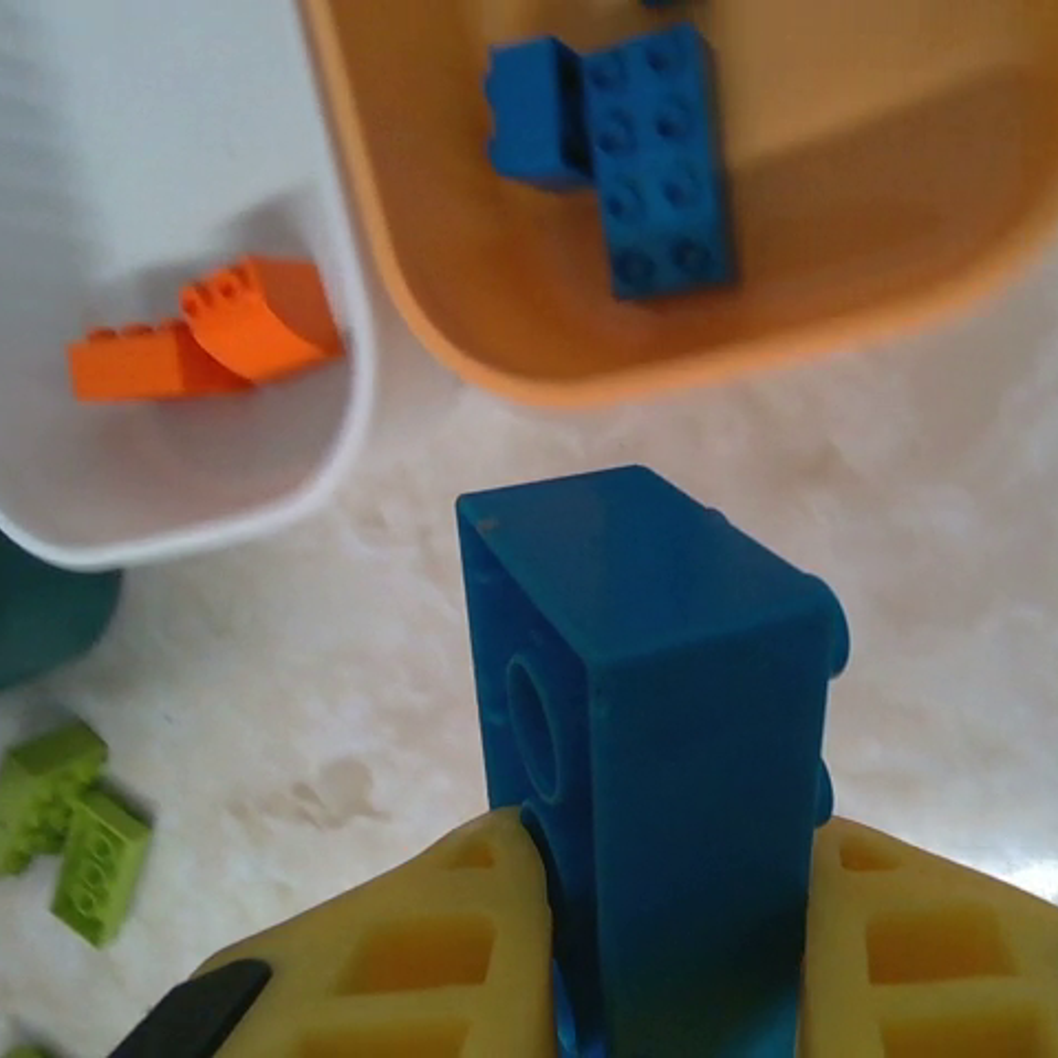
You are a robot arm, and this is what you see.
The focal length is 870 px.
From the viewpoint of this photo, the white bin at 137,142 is 30 centimetres away.
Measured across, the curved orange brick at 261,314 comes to 4 centimetres.
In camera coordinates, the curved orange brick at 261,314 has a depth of 26 centimetres.
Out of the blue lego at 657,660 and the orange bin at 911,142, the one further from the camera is the orange bin.
